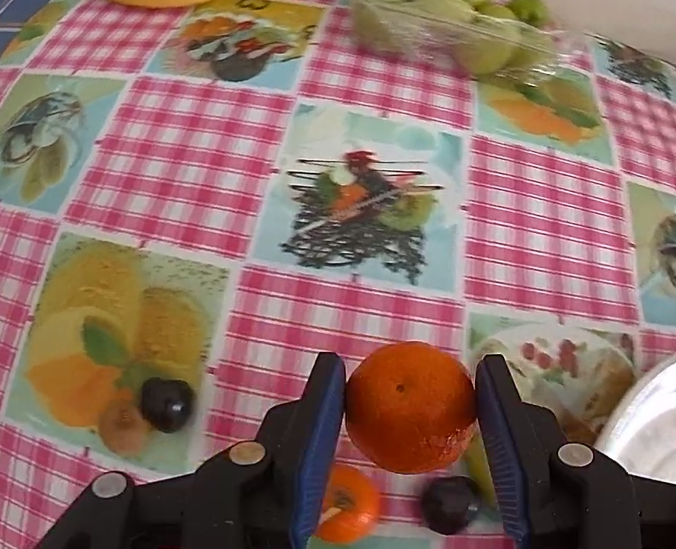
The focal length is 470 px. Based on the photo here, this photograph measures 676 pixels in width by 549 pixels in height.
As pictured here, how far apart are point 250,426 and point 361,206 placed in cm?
13.9

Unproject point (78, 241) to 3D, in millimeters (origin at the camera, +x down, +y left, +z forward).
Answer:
(-17, 157, 249)

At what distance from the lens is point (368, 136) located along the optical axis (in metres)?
0.293

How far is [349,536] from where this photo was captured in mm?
179

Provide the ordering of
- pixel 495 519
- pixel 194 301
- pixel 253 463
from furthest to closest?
pixel 194 301 → pixel 495 519 → pixel 253 463

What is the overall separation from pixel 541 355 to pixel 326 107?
0.681 feet

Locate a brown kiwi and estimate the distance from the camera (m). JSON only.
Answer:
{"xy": [125, 424], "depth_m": 0.194}

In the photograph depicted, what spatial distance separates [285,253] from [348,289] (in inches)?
1.59

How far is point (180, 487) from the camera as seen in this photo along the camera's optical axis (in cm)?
7.5

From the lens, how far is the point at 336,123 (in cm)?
29.4

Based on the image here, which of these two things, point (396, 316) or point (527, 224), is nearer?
point (396, 316)

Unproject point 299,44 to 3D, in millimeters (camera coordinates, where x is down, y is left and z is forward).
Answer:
(-174, 34, 326)

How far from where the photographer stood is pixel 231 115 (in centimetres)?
29.2

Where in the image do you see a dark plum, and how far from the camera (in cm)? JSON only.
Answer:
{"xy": [167, 401], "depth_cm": 20.1}

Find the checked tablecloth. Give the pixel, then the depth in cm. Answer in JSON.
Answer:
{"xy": [169, 171], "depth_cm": 27.3}

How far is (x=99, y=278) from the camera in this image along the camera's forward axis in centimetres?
24.2

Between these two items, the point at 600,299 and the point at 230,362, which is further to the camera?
the point at 600,299

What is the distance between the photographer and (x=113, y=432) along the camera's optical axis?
0.191 m

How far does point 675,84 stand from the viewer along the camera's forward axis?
36.2cm

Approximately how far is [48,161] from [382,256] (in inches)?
9.28
